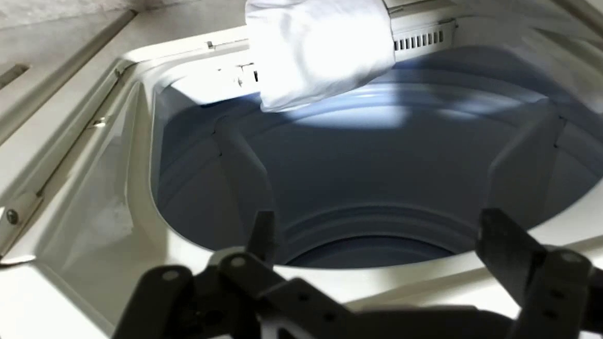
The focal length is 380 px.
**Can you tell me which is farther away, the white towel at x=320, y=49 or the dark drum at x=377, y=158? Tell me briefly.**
That would be the dark drum.

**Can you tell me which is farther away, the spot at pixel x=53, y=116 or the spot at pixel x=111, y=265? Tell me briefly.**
That would be the spot at pixel x=53, y=116.

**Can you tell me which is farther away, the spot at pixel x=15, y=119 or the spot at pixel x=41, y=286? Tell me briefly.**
That would be the spot at pixel x=15, y=119.

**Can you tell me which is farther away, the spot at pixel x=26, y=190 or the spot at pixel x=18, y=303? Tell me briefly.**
That would be the spot at pixel x=26, y=190.

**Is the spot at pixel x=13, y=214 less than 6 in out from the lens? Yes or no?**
no

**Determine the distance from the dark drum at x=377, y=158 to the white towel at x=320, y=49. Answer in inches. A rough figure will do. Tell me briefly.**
Roughly 15 in.

